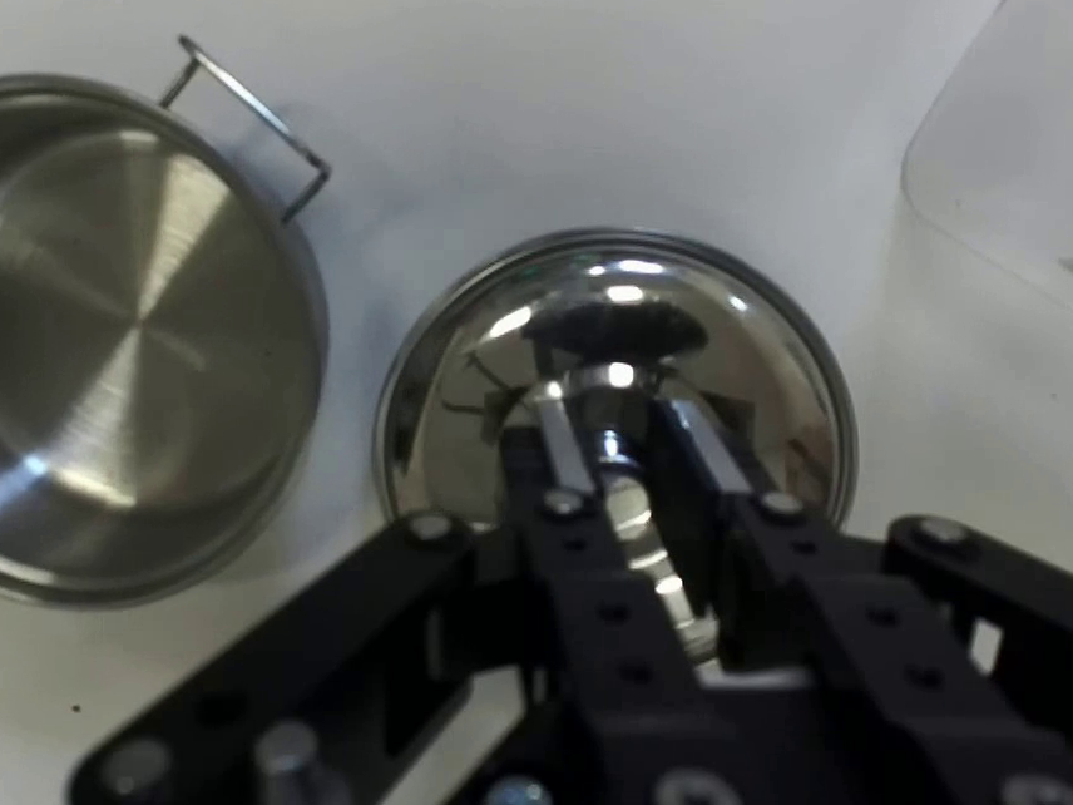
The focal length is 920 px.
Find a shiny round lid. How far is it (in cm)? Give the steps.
Pixel: (629, 311)
Edge pixels: (388, 377), (841, 376)
Apparent size = √((841 - 388)² + (377 - 376)²) = 453 px
Real size ≈ 8.9 cm
Distance from the camera = focal length × real size / apparent size = 920 × 8.9 / 453 = 18.1 cm
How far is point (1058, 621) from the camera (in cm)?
10.5
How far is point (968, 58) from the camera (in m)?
0.172
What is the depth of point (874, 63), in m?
0.176
